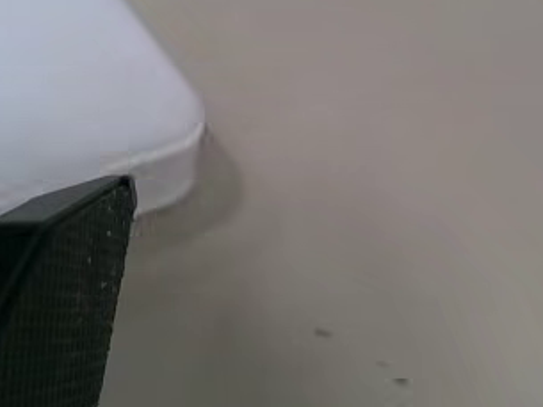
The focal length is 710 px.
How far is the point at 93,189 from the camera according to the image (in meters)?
0.09

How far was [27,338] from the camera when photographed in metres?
0.07

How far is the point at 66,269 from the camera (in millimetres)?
79

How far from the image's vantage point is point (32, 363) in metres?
0.07

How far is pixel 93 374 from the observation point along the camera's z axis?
8.6cm
